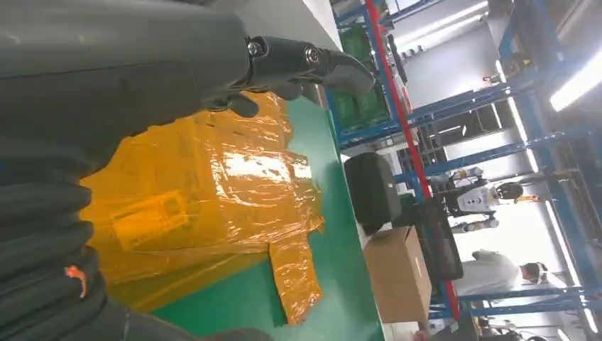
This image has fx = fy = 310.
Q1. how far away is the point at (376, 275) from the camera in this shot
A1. 88.9 centimetres

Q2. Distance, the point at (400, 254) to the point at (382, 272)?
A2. 7.3 centimetres

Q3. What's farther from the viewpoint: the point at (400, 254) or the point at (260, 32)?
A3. the point at (260, 32)

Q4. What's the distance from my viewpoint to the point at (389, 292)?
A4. 87.0 centimetres

